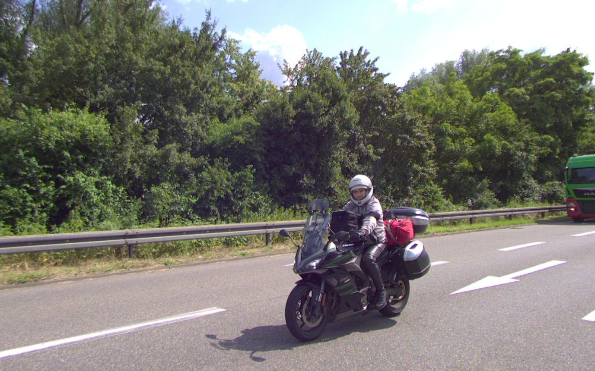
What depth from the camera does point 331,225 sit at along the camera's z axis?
16.4ft

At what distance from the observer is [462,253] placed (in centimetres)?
1113

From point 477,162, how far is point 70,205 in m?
27.1

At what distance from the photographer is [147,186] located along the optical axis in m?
14.0

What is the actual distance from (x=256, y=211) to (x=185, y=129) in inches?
174

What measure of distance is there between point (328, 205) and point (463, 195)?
94.3ft

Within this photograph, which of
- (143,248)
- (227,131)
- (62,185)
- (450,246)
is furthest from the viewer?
(227,131)

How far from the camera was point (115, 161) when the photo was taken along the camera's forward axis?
43.4 feet

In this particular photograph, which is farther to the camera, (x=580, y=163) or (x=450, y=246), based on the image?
(x=580, y=163)

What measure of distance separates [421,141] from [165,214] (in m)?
14.4

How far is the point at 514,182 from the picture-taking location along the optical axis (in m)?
32.4

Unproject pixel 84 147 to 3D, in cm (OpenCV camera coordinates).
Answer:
(-643, -112, 1228)

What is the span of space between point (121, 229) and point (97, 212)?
2.44 meters

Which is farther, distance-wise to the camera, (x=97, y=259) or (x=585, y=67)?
(x=585, y=67)

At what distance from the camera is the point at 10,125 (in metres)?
11.4

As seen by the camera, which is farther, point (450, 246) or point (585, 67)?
point (585, 67)

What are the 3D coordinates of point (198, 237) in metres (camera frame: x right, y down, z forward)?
(-2.38, 1.19, 10.04)

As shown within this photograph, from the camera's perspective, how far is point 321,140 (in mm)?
18380

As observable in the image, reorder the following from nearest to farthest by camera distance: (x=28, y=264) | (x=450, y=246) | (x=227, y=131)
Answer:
(x=28, y=264), (x=450, y=246), (x=227, y=131)

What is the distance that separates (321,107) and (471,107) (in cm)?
1943

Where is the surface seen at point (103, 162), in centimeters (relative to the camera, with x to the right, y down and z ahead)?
(-617, -71, 1304)

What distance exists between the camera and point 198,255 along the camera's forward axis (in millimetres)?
9916

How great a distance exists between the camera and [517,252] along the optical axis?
1134 centimetres
